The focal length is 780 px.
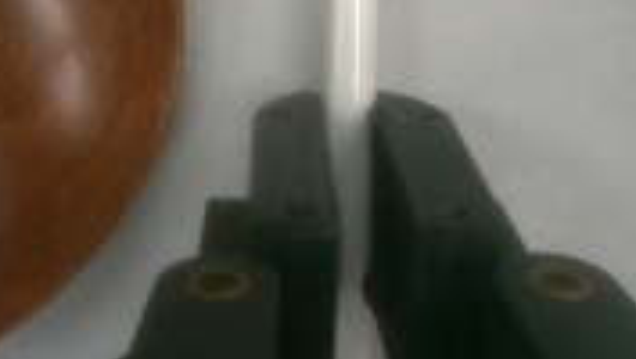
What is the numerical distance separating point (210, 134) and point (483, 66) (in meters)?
0.040

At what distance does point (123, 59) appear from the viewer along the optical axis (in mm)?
92

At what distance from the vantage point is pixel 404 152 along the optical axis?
0.078m

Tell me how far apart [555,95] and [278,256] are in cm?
6.1

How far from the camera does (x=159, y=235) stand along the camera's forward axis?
0.112m

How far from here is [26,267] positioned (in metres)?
0.093

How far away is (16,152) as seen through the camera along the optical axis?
91 millimetres

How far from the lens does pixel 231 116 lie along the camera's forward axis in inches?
4.33

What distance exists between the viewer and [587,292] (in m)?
0.062

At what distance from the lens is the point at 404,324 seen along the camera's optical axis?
0.233ft

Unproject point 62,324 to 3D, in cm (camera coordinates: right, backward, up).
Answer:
(-3.7, -11.3, -2.1)

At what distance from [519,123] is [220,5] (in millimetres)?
45

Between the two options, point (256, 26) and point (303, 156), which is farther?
point (256, 26)

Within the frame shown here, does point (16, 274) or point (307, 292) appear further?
point (16, 274)

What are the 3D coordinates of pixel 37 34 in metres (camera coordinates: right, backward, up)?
(-0.033, -0.088, 0.017)

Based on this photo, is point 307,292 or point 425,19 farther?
point 425,19

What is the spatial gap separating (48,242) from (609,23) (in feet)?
0.266

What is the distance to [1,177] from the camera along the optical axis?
91mm

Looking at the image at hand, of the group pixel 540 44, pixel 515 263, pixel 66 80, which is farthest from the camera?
pixel 540 44

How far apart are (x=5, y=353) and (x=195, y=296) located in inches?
2.54

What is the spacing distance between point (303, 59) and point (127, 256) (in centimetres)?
3.8

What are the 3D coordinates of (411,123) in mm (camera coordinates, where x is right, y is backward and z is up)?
(10, -84, 6)

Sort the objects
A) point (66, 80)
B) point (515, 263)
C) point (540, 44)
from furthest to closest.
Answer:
point (540, 44) > point (66, 80) > point (515, 263)
